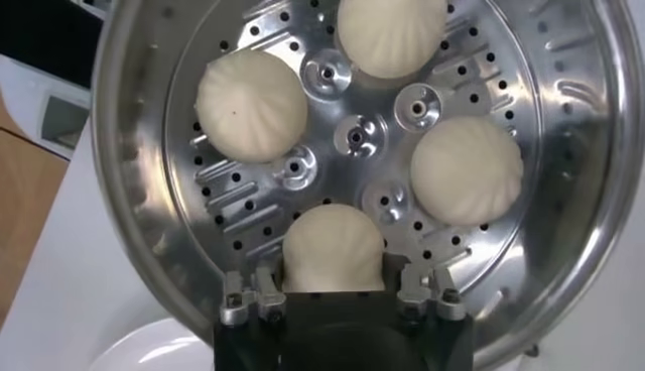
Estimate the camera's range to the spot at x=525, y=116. The camera is 225mm from the spot at x=525, y=116.
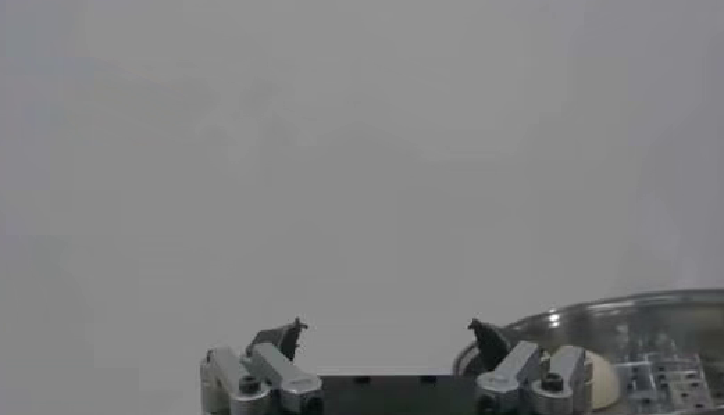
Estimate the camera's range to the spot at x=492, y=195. The camera is 697mm from the spot at x=492, y=195.
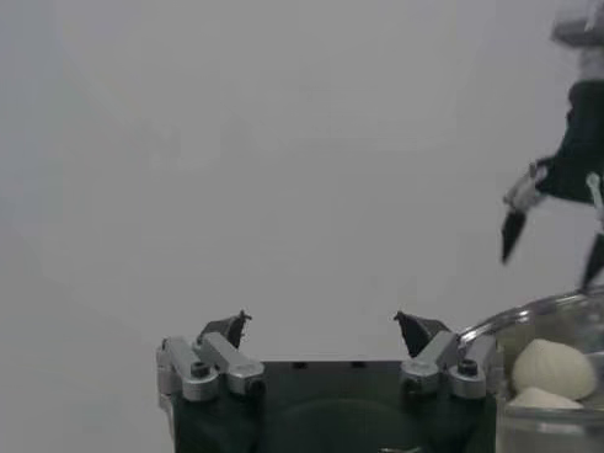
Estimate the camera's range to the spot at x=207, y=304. The camera is 614mm from the spot at x=207, y=304.
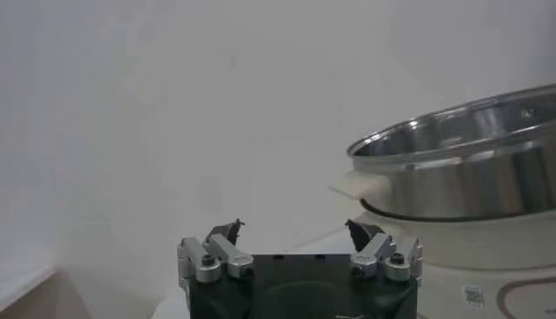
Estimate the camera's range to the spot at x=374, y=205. The camera is 332mm from the spot at x=374, y=205.
